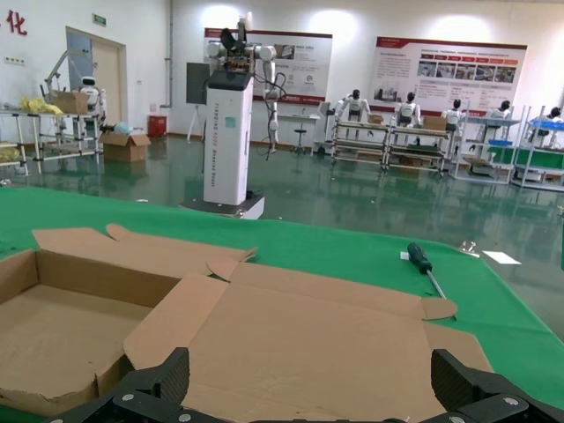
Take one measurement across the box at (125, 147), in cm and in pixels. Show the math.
Physical size ≈ 60.7 cm
Opposite edges: (104, 147), (146, 148)
Size in pixels = √((146 - 104)² + (148 - 147)²) = 42 px
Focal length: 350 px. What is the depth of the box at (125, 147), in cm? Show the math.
Depth = focal length × physical size / size in pixels = 350 × 60.7 / 42 = 505.8 cm
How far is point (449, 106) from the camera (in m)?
5.91
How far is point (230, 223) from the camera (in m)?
0.79
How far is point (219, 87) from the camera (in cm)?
240.0
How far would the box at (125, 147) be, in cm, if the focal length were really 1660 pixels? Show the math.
Depth = focal length × physical size / size in pixels = 1660 × 60.7 / 42 = 2399.1 cm
